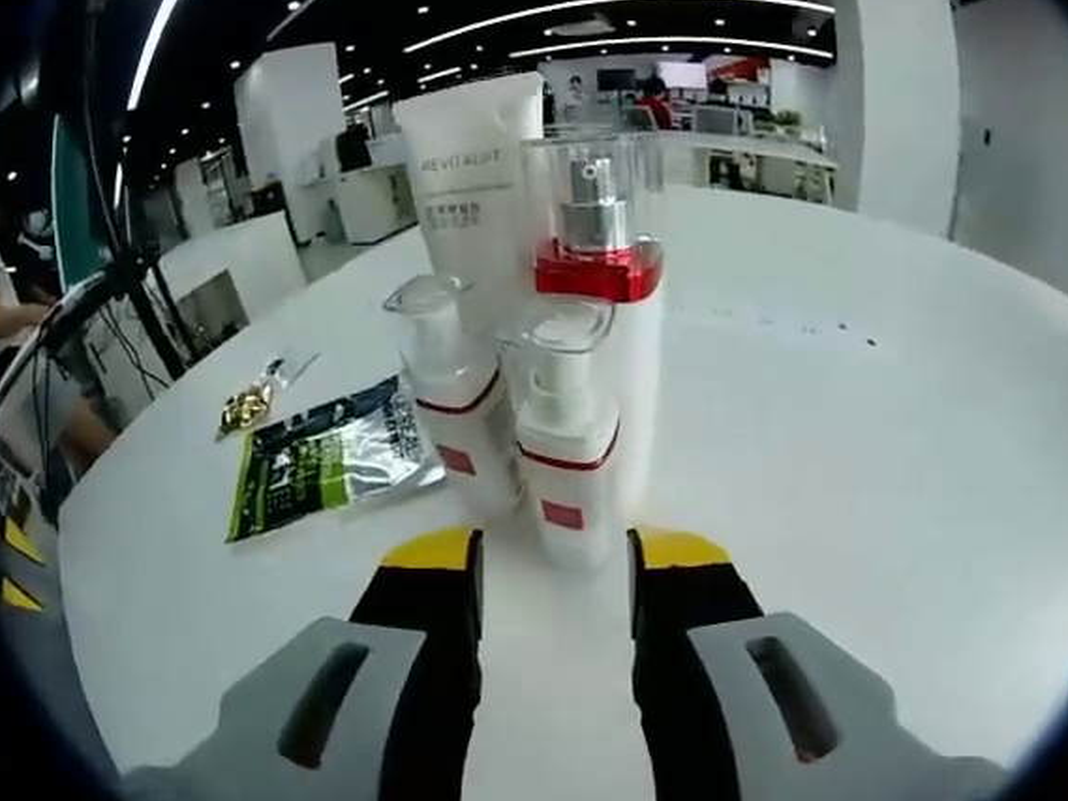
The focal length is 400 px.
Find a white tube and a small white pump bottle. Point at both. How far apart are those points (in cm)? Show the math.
White tube: pixel (466, 130), depth ≈ 11.5 cm
Small white pump bottle: pixel (565, 426), depth ≈ 11.2 cm
Offset in the image plane ≈ 10.1 cm
Depth offset = 11.5 - 11.2 = 0.3 cm
Straight-line distance = sqrt(offset in the image plane^2 + depth offset^2) = sqrt(10.1^2 + 0.3^2) = 10.1 cm
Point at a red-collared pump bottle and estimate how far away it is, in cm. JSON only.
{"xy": [453, 370], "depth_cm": 13.3}
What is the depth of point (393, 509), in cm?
19.3
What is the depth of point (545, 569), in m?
0.162
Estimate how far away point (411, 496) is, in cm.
20.0
